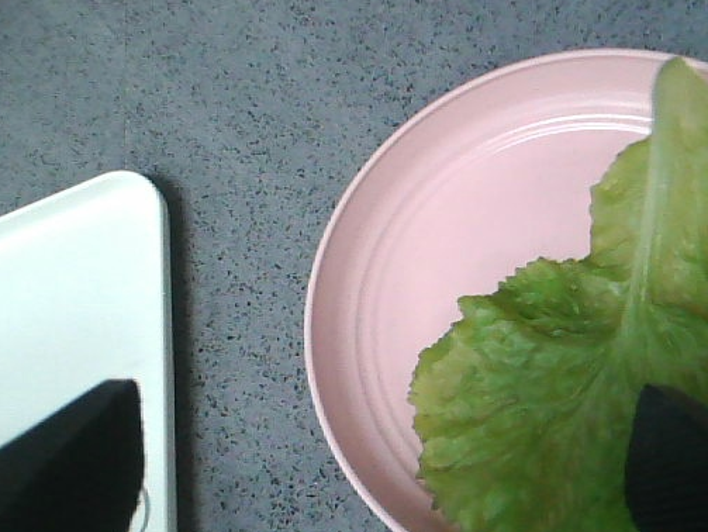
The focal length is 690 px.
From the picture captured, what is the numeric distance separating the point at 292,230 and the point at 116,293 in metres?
0.10

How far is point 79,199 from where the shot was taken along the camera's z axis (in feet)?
1.28

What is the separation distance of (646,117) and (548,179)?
4.4 cm

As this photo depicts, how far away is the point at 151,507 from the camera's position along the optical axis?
0.30 metres

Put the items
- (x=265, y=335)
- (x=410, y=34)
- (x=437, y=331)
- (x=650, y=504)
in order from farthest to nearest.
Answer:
(x=410, y=34) > (x=265, y=335) > (x=437, y=331) > (x=650, y=504)

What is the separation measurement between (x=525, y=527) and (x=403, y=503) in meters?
0.04

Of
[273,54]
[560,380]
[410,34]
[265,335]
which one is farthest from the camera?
[273,54]

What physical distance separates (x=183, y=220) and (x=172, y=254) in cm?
1.9

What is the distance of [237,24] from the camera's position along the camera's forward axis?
16.17 inches

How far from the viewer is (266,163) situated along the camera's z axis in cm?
36.0

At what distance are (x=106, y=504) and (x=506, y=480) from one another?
0.16 meters

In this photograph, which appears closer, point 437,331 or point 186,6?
point 437,331

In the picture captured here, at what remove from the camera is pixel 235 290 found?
0.34m

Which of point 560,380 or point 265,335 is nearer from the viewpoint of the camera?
point 560,380

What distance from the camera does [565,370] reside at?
23.3 cm

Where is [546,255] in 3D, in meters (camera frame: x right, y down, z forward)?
(0.077, -0.004, 0.274)

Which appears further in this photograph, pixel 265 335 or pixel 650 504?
pixel 265 335

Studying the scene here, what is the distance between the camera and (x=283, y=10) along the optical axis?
399mm

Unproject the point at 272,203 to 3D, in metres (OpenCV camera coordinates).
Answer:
(-0.040, -0.031, 0.348)

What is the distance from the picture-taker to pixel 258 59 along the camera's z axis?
392 mm

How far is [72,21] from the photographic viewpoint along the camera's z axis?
0.48 m

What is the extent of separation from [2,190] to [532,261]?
331 mm

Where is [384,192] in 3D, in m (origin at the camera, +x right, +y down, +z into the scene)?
(0.013, -0.031, 0.297)
